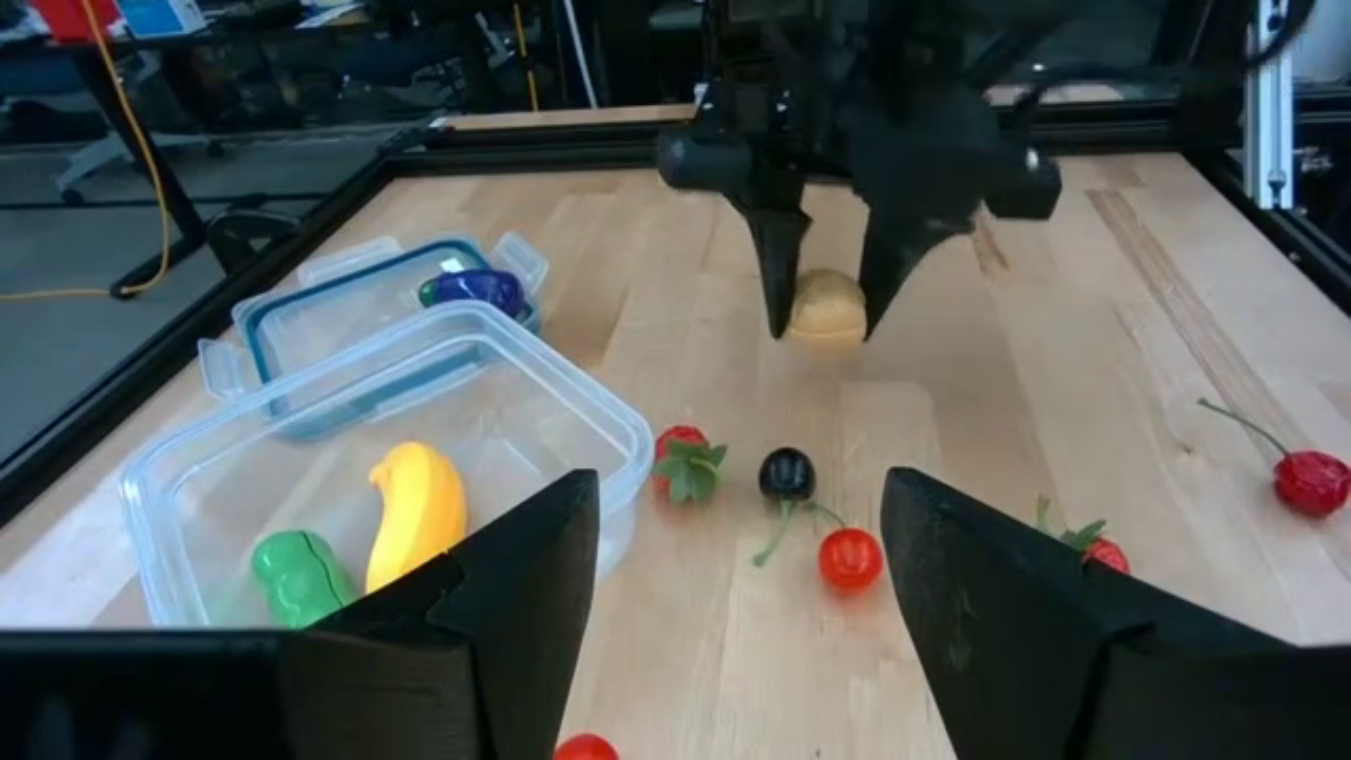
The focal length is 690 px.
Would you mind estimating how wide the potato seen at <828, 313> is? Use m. 0.035 meters
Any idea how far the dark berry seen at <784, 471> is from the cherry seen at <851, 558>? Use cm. 5.2 centimeters
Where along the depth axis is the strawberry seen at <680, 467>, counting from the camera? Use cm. 30.5 centimeters
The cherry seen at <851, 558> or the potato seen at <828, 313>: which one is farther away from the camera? The potato
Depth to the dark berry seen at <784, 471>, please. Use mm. 305 millimeters
